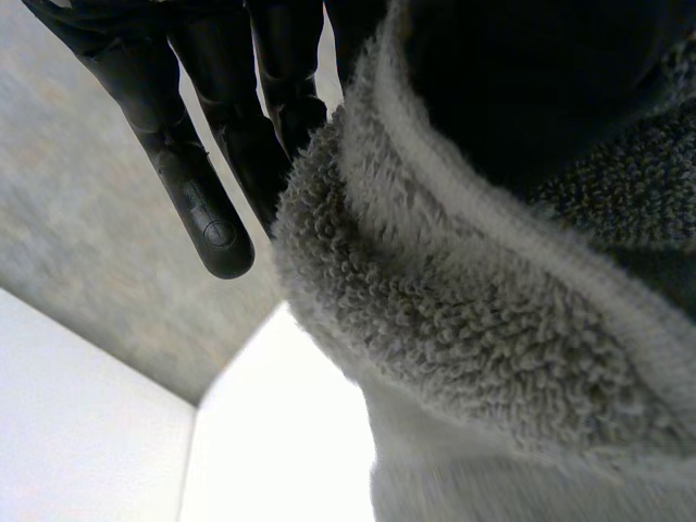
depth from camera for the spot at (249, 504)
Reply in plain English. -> The spot at (249, 504) sits about 38.0 centimetres away.
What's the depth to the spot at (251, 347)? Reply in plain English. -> About 67.9 centimetres from the camera.
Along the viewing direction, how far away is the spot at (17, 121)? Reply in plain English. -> Somewhere near 57.5 centimetres.
